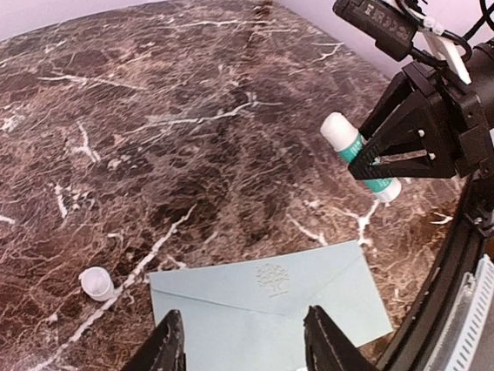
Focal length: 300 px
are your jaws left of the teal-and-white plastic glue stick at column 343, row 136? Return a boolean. true
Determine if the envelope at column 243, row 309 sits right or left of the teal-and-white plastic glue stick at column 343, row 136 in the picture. left
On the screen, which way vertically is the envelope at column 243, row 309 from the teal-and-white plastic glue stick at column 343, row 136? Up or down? down
